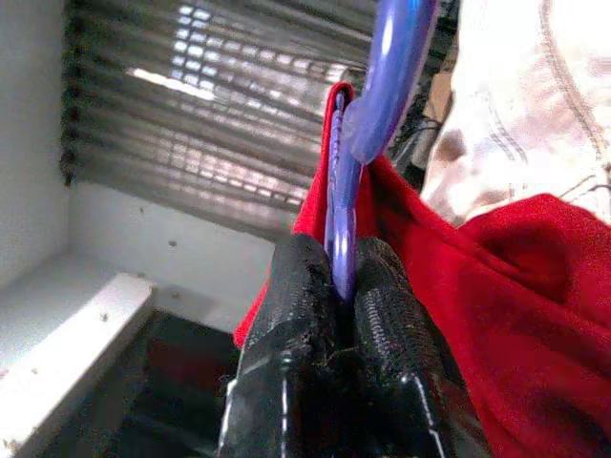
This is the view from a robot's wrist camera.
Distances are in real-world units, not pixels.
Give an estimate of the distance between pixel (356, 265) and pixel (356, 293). Roughly 0.6 cm.
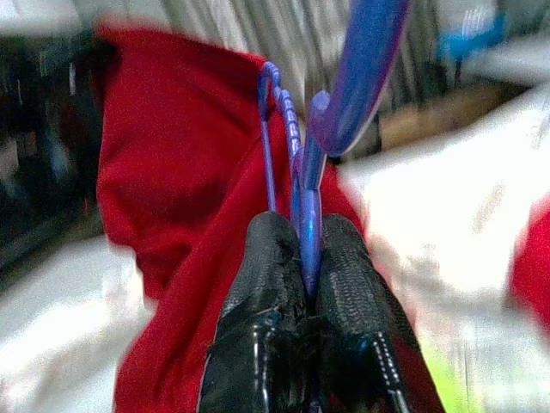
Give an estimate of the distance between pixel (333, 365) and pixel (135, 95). Roughly 22.2 cm.
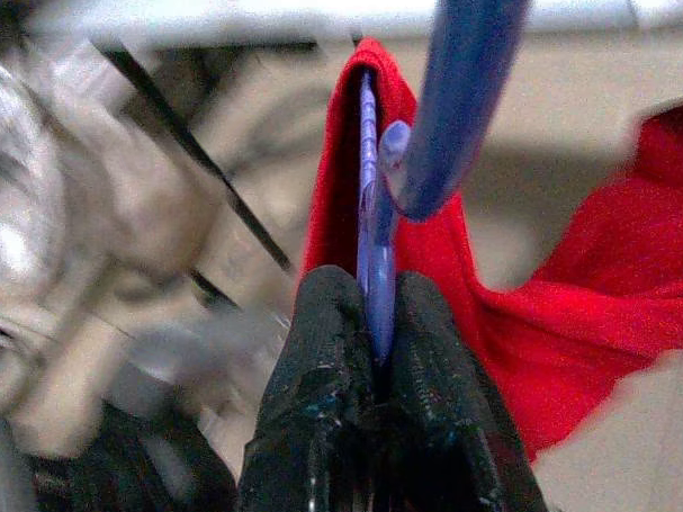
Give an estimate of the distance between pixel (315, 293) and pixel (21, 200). Roughly 64.6 cm.
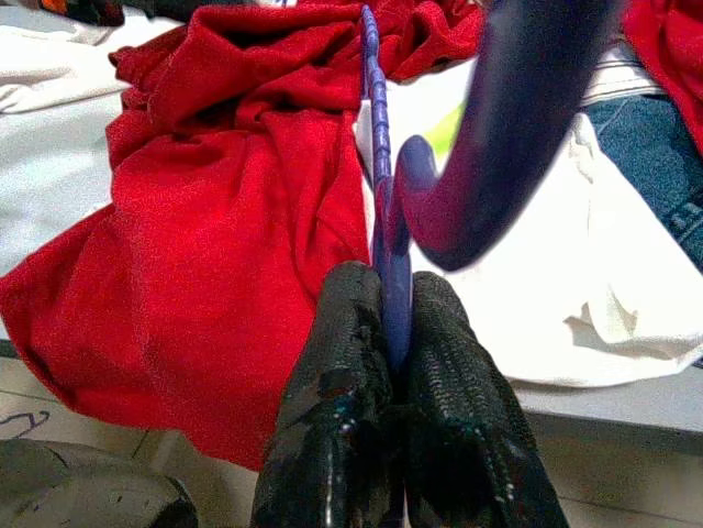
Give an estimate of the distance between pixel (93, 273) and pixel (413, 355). Roughly 18.8 cm.
